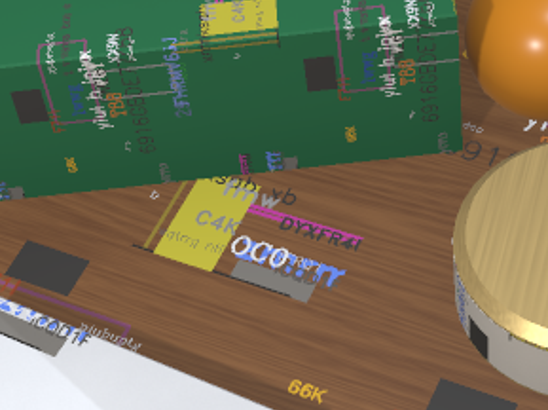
In this picture, how far from the camera is the spot at pixel (x=84, y=78)? Tell me briefly.
Maybe 56.8 cm.

how far away is the spot at pixel (x=492, y=278) from the camera in this shot
Tell me briefly.
53.0 cm from the camera.

Please compute the straight-line distance between the box at (x=181, y=46) and the spot at pixel (x=260, y=27). Tell me briefly.
About 2.7 cm apart.

Work out how far the spot at pixel (x=124, y=391) is from the spot at pixel (x=408, y=300). Tell me briefly.
Just about 10.3 cm.

what is distance of the box at (x=181, y=46) to the camera
Tell me briefly.
55.9 cm or so.

distance the spot at pixel (x=249, y=103) and the spot at pixel (x=492, y=278)
Tell me briefly.
Estimated: 10.8 cm.

